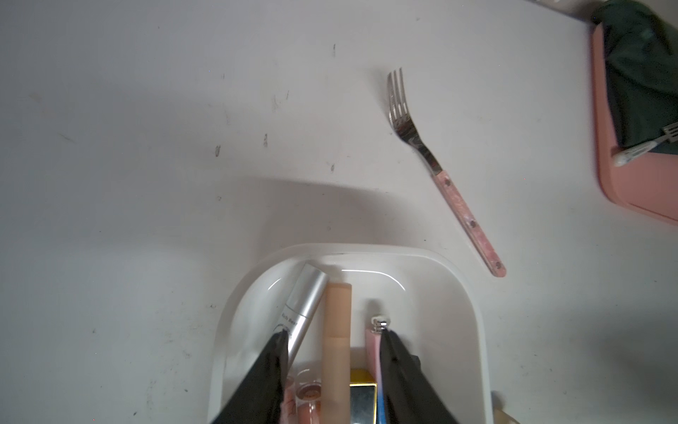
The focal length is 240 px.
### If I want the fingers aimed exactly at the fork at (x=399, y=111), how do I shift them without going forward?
64mm to the right, 61mm up.

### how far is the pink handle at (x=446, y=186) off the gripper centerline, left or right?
109mm to the right.

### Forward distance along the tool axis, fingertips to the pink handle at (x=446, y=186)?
155mm.

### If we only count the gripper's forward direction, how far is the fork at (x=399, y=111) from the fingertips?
191mm.

